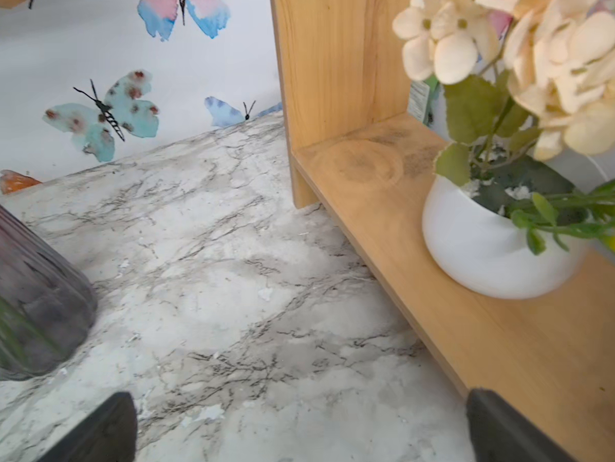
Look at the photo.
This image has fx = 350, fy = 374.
the purple vase near (x=4, y=298) left-right relation to gripper: left
the round white vase near (x=477, y=246) approach depth from fingertips (centimeters): 11.6
the round white vase near (x=477, y=246) side-to-side offset from the fingertips (centimeters): 10.8 right
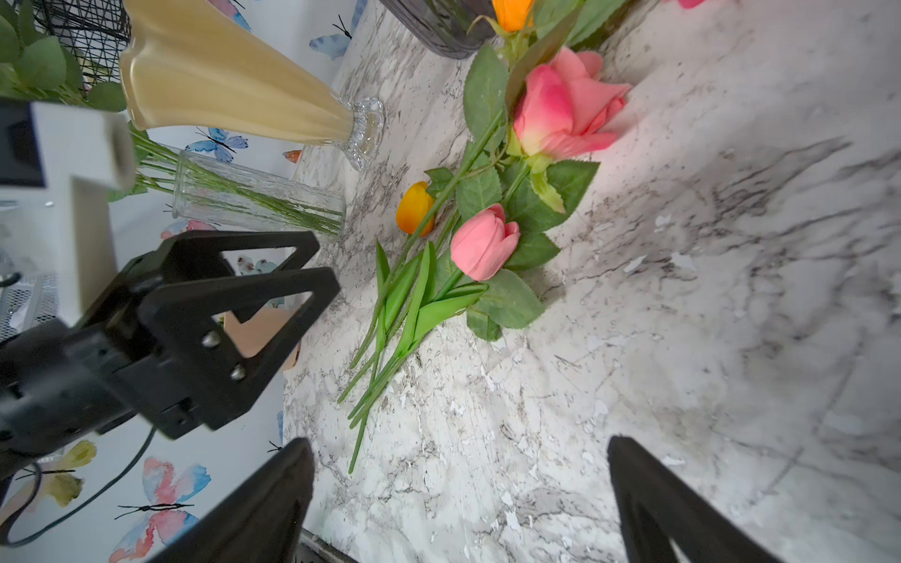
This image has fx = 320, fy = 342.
the pink tulip near (x=483, y=245) left-right relation to gripper: right
the pink tulip near (x=483, y=245) approach depth from fingertips (centimeters): 11.7
the yellow vase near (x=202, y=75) side-to-side offset from the fingertips (centimeters): 22.6 left
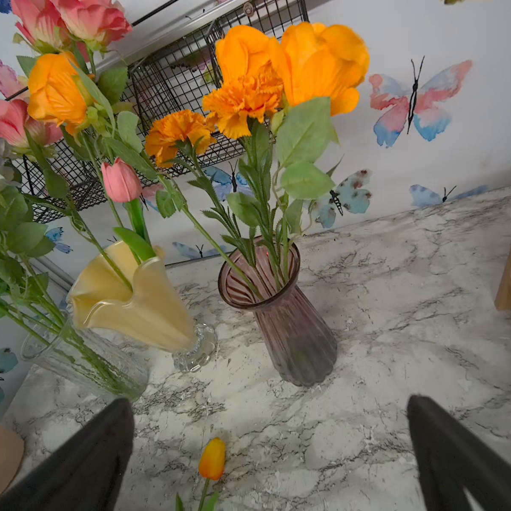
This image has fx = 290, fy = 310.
the pink tulip near (x=121, y=179) left-right relation to gripper: left
the pink tulip near (x=121, y=179) approach depth from fingertips (centimeters): 24.6
the purple vase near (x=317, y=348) side-to-side offset from the fingertips (centimeters): 6.8 right
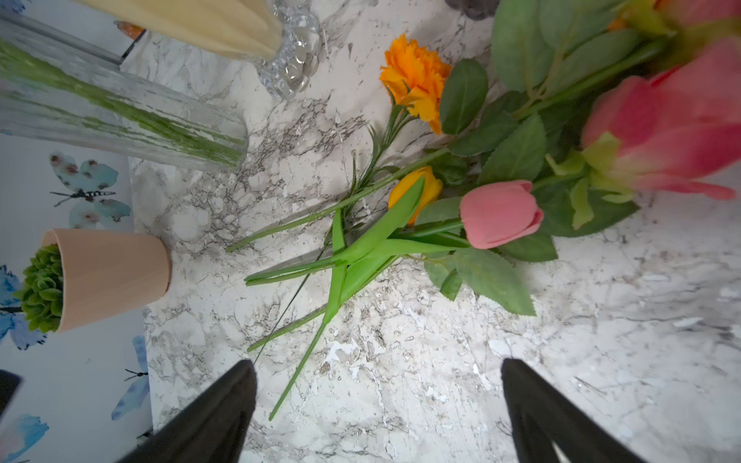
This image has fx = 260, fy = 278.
the green stem near (x=441, y=151) left-right relation to gripper: right
the green stem near (x=441, y=151) approach depth from fingertips (centimeters): 13.0
